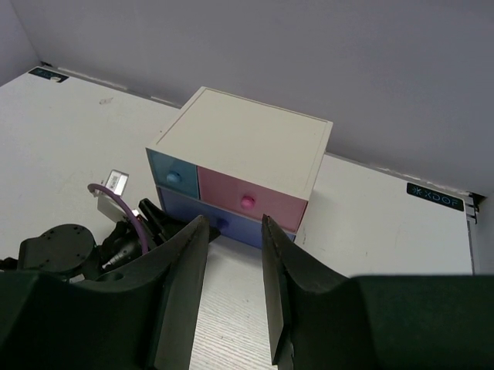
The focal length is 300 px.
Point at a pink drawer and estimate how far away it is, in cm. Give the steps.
Position in the image: (225, 192)
Opposite edges: (199, 184), (301, 217)
Apparent size = sqrt((301 - 199)^2 + (217 - 184)^2) = 107 px
Real size: about 14.8 cm
Depth = focal length * real size / apparent size = 300 * 14.8 / 107 = 41.5 cm
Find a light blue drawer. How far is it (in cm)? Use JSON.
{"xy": [174, 173], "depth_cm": 42.7}
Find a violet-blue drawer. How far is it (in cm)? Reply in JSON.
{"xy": [242, 229], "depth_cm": 47.8}
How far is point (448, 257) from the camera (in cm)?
51.3
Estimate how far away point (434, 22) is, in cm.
45.5
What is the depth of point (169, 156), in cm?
40.8
